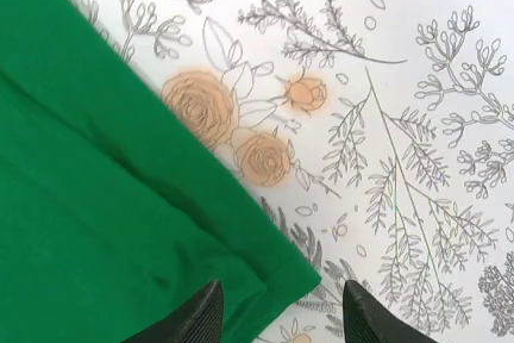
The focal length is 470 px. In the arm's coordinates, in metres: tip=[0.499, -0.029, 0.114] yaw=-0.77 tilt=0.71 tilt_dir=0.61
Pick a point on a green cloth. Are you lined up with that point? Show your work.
Green cloth: at (69, 213)
Where the gripper would land if lowered vertically: (254, 236)
Offset right in the image ≈ -0.091 m
Offset up in the image ≈ 0.012 m
Image right, in the arm's axes = (cos(yaw), sin(yaw)) = (cos(-0.77), sin(-0.77)) = (0.718, -0.696)
Image up, in the arm's axes = (-sin(yaw), cos(yaw)) = (0.696, 0.718)
Move = offset right × image right + offset up × image up = -0.091 × (0.718, -0.696) + 0.012 × (0.696, 0.718) = (-0.057, 0.072) m
New position = tip + move = (0.499, -0.029) + (-0.057, 0.072) = (0.442, 0.043) m
Distance to move = √((-0.057)² + 0.072²) = 0.092 m
Lined up (within 0.02 m)? 0.092 ≥ 0.02, so no
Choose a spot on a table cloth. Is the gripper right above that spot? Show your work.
Table cloth: at (440, 111)
Where the gripper would land if lowered vertically: (254, 236)
Offset right in the image ≈ 0.101 m
Offset up in the image ≈ 0.064 m
Image right, in the arm's axes = (cos(yaw), sin(yaw)) = (cos(-0.77), sin(-0.77)) = (0.718, -0.696)
Image up, in the arm's axes = (-sin(yaw), cos(yaw)) = (0.696, 0.718)
Move = offset right × image right + offset up × image up = 0.101 × (0.718, -0.696) + 0.064 × (0.696, 0.718) = (0.117, -0.024) m
New position = tip + move = (0.499, -0.029) + (0.117, -0.024) = (0.616, -0.053) m
Distance to move = √(0.117² + (-0.024)²) = 0.119 m
Lined up (within 0.02 m)? 0.119 ≥ 0.02, so no
